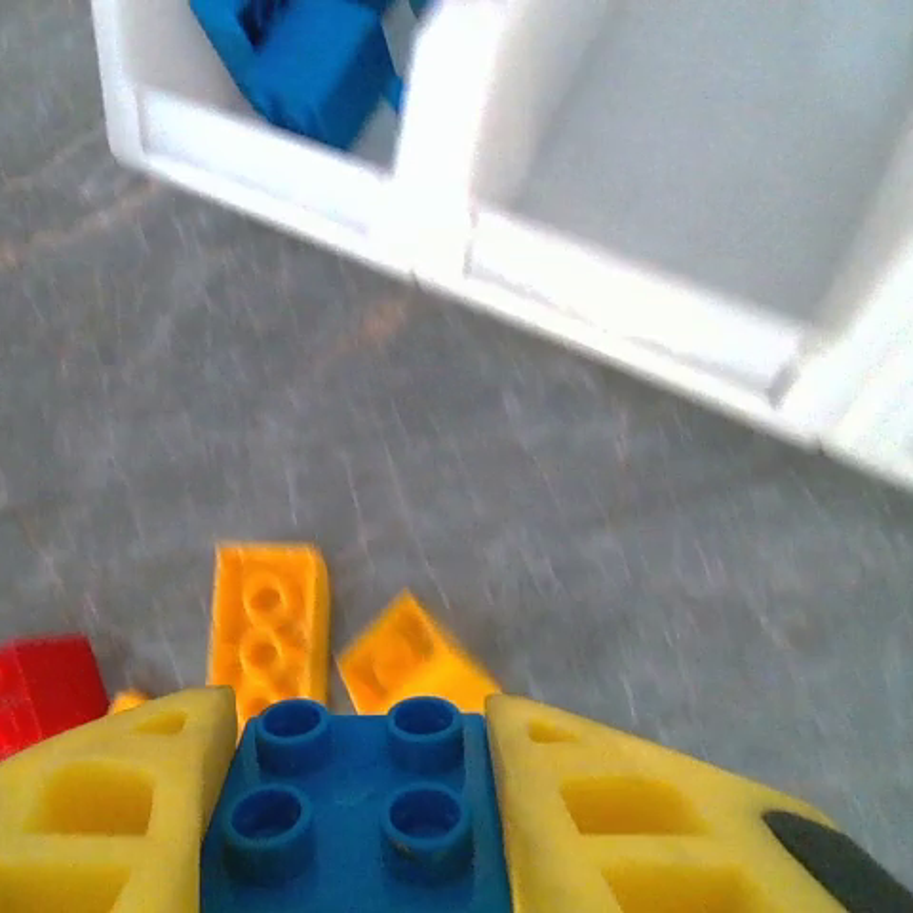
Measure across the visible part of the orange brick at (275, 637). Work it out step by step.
Actual size ≈ 3.5 cm
Edge pixels: (212, 637), (328, 637)
Apparent size = 328 - 212 = 116 px
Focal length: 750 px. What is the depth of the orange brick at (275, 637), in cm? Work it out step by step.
Depth = focal length * actual size / apparent size = 750 * 3.5 / 116 = 22.6 cm
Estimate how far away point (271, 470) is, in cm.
25.4
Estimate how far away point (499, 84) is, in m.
0.19
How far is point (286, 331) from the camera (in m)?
0.26
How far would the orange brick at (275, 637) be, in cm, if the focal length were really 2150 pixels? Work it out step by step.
Depth = focal length * actual size / apparent size = 2150 * 3.5 / 116 = 64.9 cm
